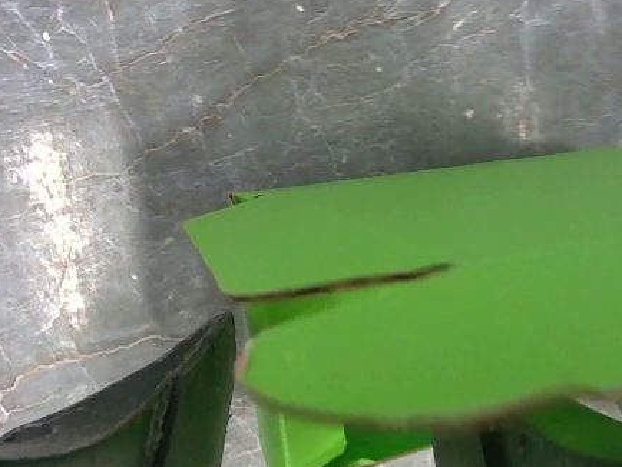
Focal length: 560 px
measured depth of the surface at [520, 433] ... 74 millimetres
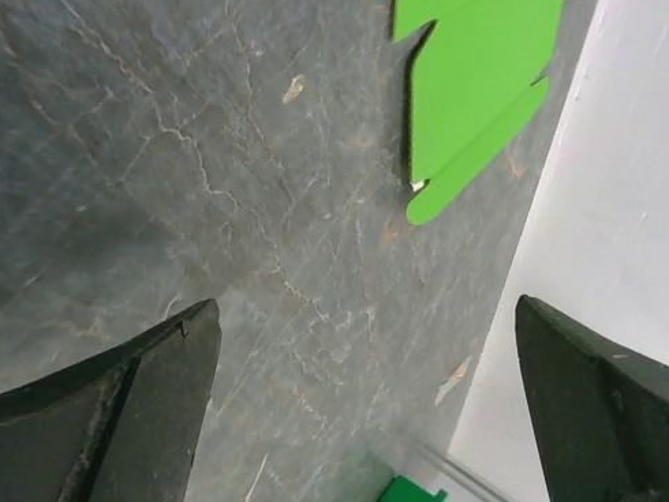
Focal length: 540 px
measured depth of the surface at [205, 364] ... 140 millimetres
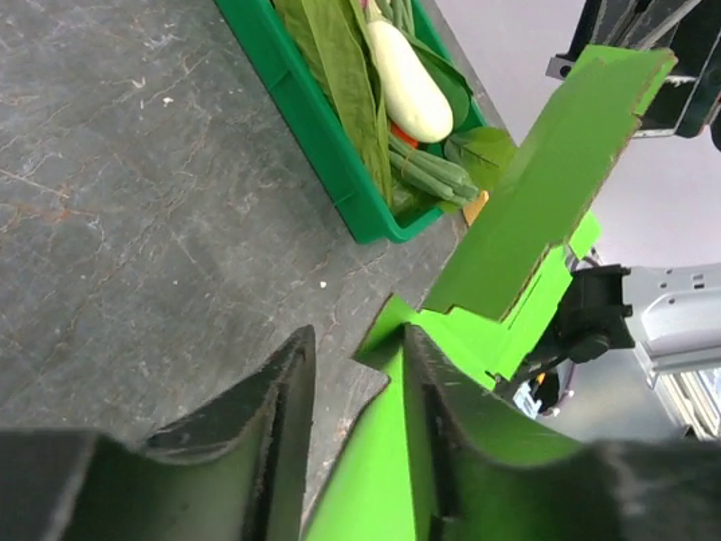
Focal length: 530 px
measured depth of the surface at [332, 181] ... 502 millimetres
